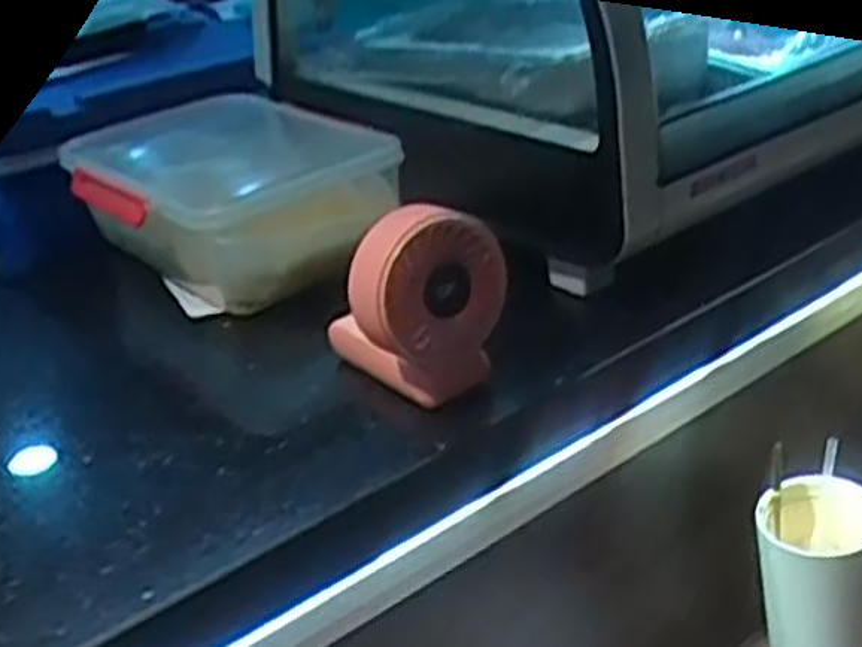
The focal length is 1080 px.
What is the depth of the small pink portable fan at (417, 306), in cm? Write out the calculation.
Opposite edges: (463, 213), (401, 395)
True size ≈ 10.7 cm
Size in pixels = sqrt((463 - 401)^2 + (395 - 213)^2) = 192 px
Distance from the camera = focal length * true size / size in pixels = 1080 * 10.7 / 192 = 60.2 cm
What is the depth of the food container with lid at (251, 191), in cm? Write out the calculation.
Opposite edges: (103, 236), (402, 147)
True size ≈ 22.8 cm
Size in pixels = sqrt((402 - 103)^2 + (236 - 147)^2) = 312 px
Distance from the camera = focal length * true size / size in pixels = 1080 * 22.8 / 312 = 78.9 cm
